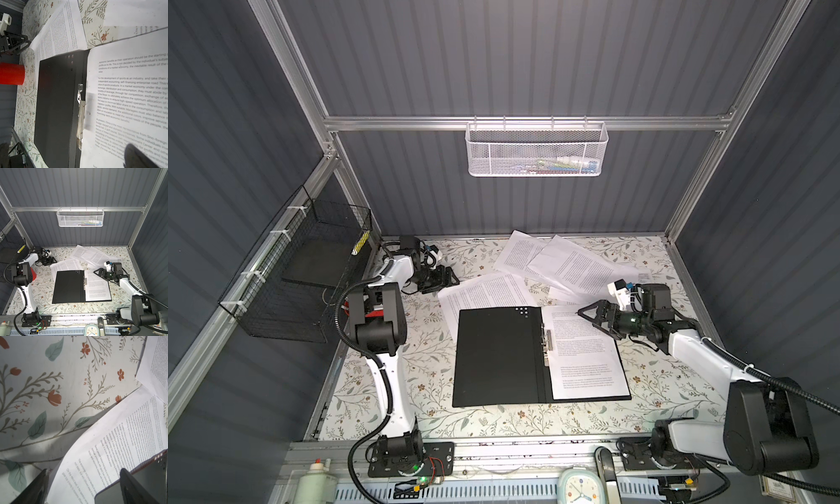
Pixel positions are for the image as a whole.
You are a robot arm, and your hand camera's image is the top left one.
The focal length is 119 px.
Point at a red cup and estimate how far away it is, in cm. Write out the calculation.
Pixel: (7, 76)
Opposite edges: (6, 84), (8, 63)
Size in pixels = √((8 - 6)² + (84 - 63)²) = 21 px
Physical size ≈ 10.1 cm
Depth = focal length × physical size / size in pixels = 119 × 10.1 / 21 = 57.2 cm
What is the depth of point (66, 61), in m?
0.311
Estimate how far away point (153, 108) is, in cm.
15.2
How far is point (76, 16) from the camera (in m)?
0.297
